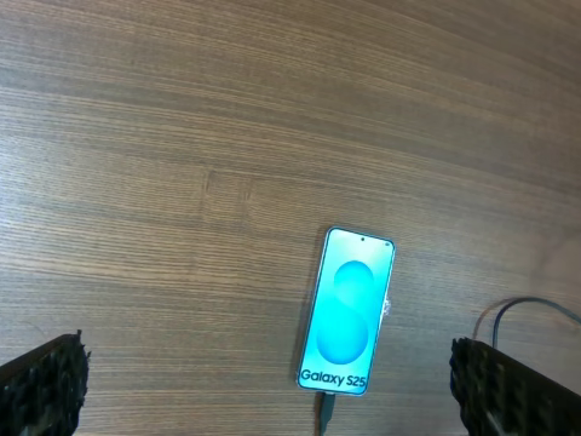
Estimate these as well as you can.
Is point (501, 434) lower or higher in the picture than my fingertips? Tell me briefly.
In the picture, point (501, 434) appears lower than the fingertips.
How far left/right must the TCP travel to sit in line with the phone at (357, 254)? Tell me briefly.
7.4 cm right or so.
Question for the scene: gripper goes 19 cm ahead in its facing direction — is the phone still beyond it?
Yes.
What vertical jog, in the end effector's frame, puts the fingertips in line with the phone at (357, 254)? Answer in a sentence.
The gripper should go 11.6 cm down.
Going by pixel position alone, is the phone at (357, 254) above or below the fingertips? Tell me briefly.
In the shot, the phone at (357, 254) is above the fingertips.
